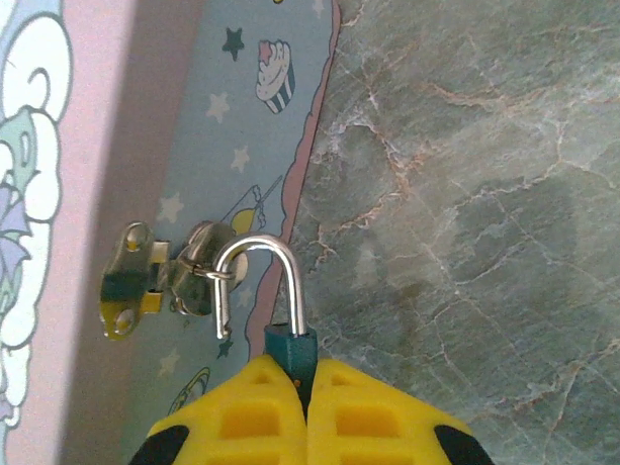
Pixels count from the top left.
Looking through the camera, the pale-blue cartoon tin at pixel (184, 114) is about 74 millimeters away.
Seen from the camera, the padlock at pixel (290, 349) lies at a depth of 86 millimeters.
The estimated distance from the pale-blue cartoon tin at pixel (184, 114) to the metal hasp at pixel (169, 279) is 33 millimeters.
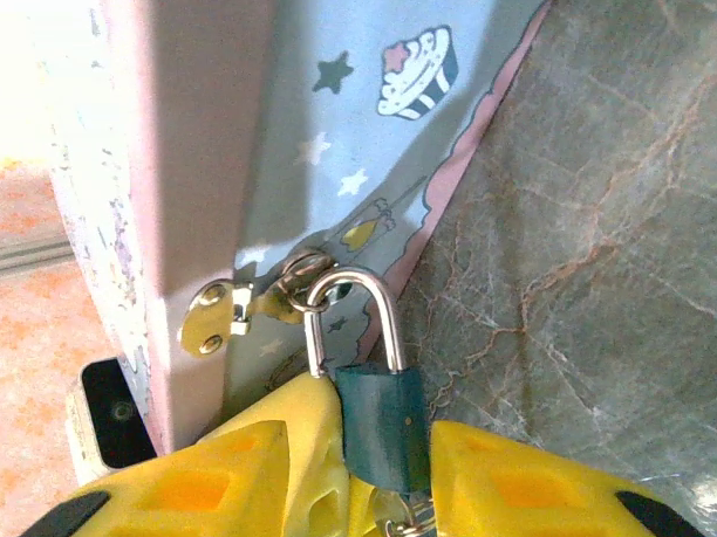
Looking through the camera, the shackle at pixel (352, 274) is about 98 millimeters away.
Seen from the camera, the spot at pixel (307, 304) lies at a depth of 102 millimeters.
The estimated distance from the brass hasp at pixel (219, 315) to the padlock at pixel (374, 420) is 40 millimeters.
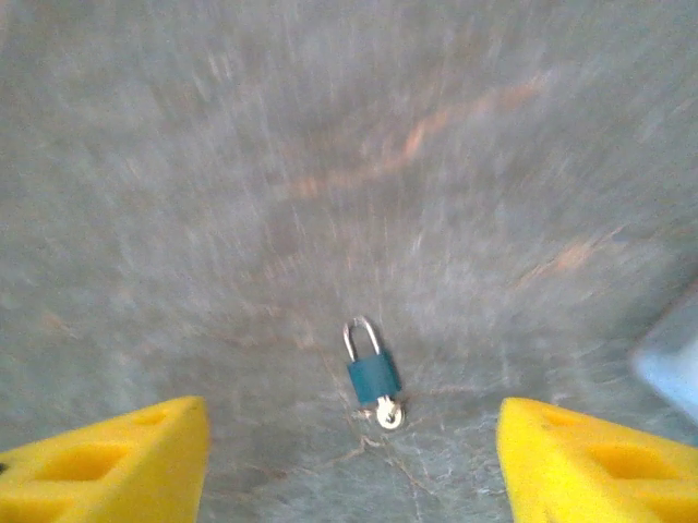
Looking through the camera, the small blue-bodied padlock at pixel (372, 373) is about 239 millimeters away.
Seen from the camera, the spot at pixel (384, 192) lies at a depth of 264 millimeters.
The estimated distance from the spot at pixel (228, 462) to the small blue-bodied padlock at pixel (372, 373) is 115 millimeters.
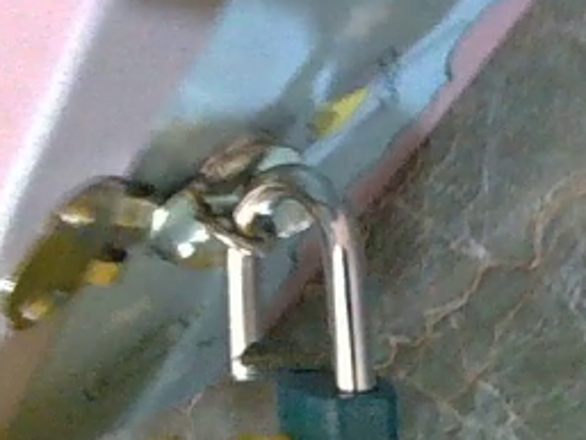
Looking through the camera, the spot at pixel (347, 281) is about 89 millimeters away.
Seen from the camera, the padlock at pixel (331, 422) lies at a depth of 87 millimeters.
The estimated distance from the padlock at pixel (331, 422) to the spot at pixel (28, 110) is 40 millimeters.
